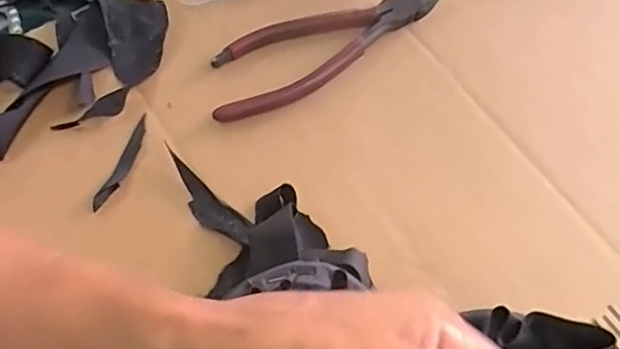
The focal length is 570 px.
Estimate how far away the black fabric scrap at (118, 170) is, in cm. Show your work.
Opposite edges: (145, 123), (93, 211)
Actual size ≈ 5.7 cm
Size in pixels = √((145 − 93)² + (211 − 123)²) = 102 px
Depth = focal length × actual size ÷ size in pixels = 570 × 5.7 ÷ 102 = 31.9 cm
